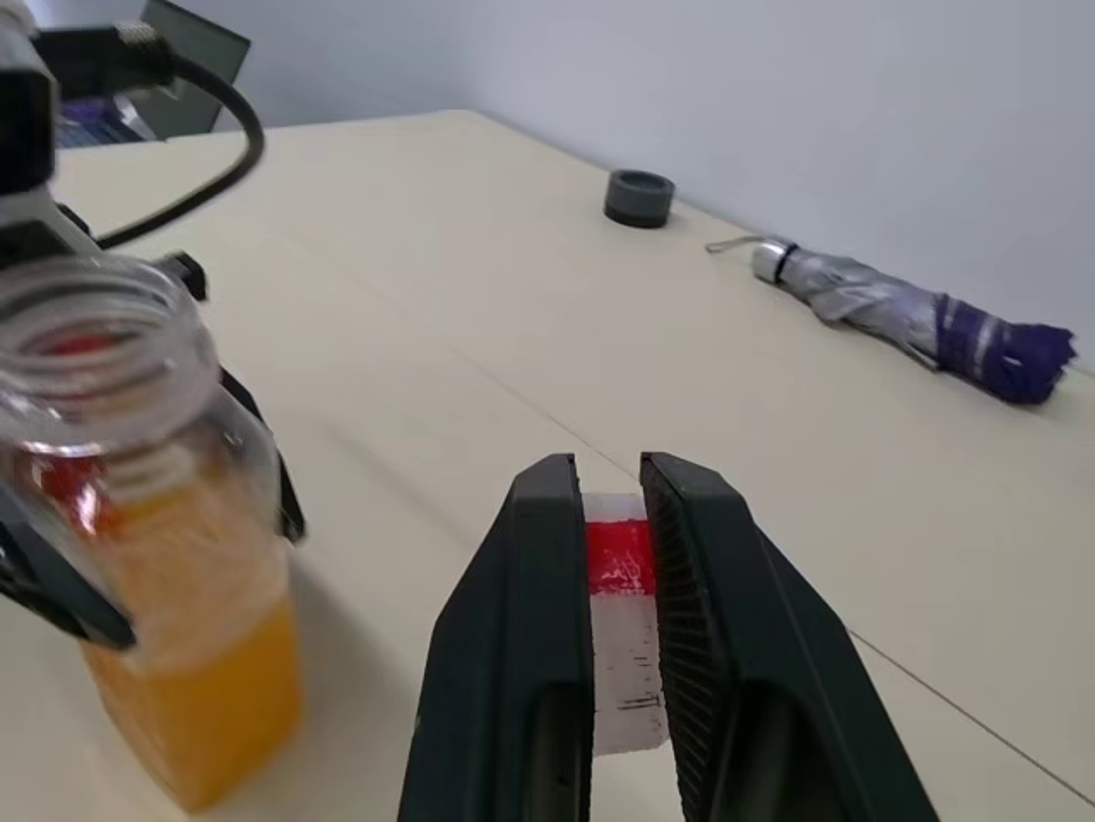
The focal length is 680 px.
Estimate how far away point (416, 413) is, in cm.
37.0
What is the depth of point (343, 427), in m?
0.352
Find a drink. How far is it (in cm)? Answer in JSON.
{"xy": [199, 677], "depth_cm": 16.8}
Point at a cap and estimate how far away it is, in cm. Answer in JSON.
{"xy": [640, 202], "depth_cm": 63.1}
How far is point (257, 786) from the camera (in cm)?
21.0
